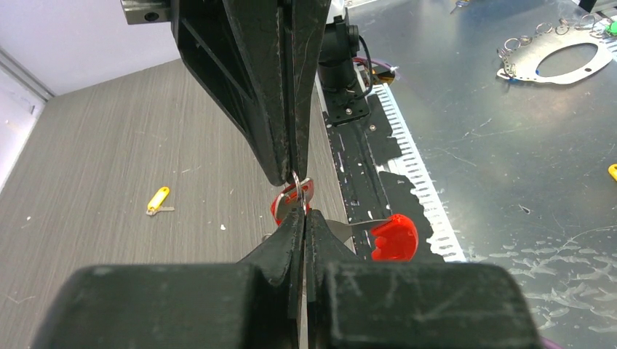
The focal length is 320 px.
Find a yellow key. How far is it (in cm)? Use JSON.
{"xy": [161, 194], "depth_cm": 55.0}
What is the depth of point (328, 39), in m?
0.482
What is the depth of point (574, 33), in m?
0.534
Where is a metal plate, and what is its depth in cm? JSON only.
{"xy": [523, 58], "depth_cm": 53.1}
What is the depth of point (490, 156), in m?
0.448
